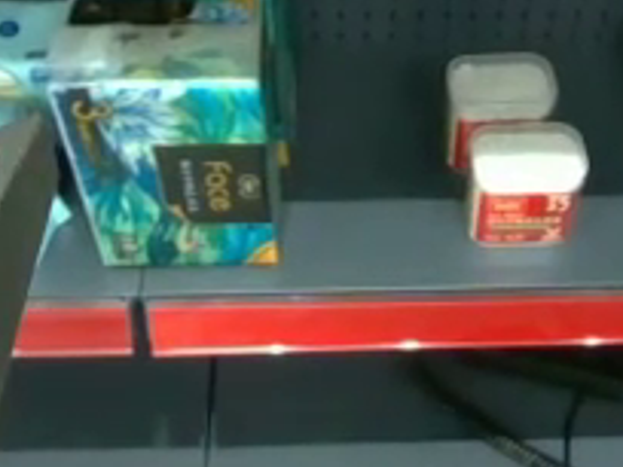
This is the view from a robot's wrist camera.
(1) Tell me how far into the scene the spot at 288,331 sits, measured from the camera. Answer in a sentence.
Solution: It's about 758 mm away.
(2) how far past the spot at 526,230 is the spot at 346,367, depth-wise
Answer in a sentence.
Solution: It's 359 mm farther away.
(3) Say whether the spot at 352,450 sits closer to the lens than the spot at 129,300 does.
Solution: nope
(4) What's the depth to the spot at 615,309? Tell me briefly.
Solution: Looks like 747 mm.
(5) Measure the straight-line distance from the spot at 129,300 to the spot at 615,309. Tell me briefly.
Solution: Around 360 mm.
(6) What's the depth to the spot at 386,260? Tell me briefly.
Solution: Looks like 768 mm.
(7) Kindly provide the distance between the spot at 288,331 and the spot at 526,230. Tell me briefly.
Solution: Estimated: 195 mm.
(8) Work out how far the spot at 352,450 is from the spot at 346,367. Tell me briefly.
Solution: About 95 mm.
